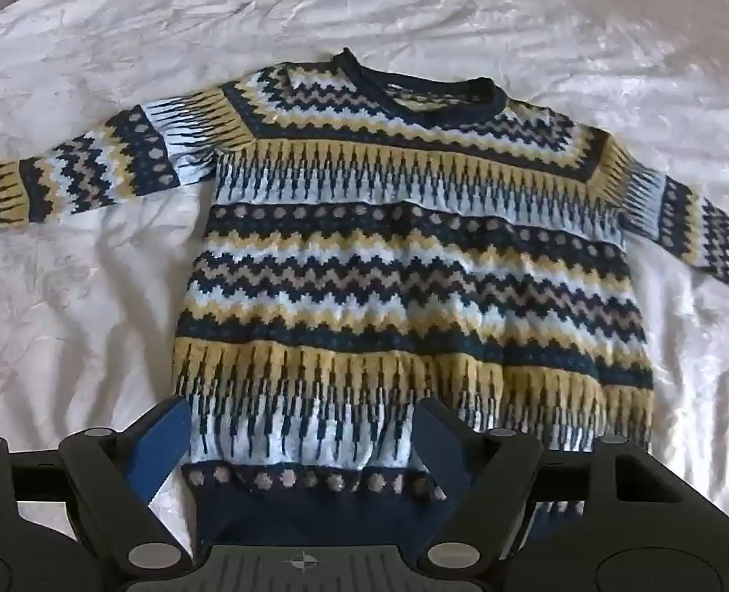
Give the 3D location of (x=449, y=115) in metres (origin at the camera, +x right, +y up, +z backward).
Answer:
(0.095, 0.193, -0.518)

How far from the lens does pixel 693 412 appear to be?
1.165 ft

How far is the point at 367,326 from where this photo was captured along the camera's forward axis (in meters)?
0.370

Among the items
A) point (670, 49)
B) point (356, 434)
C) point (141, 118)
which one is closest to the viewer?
point (356, 434)

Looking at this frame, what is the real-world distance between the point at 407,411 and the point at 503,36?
0.582 m

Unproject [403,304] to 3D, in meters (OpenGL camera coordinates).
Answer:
(0.030, -0.006, -0.386)

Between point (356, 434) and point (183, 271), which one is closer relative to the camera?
point (356, 434)

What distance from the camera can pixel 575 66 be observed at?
63.2cm

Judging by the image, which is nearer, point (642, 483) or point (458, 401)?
point (642, 483)

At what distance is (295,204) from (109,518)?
37.9 cm

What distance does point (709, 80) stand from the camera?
70.8cm

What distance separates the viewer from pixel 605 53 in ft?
2.243

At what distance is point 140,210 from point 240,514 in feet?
0.893

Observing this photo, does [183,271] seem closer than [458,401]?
No

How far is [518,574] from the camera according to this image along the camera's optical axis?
0.058 m

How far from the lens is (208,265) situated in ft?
1.217

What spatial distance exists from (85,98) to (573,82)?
614mm

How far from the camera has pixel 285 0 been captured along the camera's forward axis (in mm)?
643

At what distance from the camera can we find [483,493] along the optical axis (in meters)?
0.078

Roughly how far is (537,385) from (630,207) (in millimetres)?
253

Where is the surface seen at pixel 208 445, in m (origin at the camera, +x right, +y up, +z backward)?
(-0.098, -0.096, -0.301)

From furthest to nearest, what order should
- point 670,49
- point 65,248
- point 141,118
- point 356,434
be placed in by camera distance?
point 670,49
point 141,118
point 65,248
point 356,434

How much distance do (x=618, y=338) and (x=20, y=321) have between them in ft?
1.567
